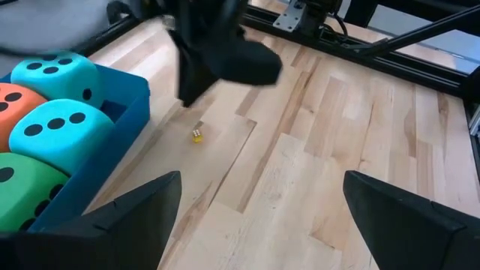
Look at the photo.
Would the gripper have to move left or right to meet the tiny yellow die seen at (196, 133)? left
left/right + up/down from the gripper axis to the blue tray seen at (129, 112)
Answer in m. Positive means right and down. -0.163, 0.025
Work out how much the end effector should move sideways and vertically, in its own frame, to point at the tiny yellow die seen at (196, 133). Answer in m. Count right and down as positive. -0.081, 0.069
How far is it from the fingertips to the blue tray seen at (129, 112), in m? 0.275
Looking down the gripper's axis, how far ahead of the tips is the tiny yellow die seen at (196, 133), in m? 0.261
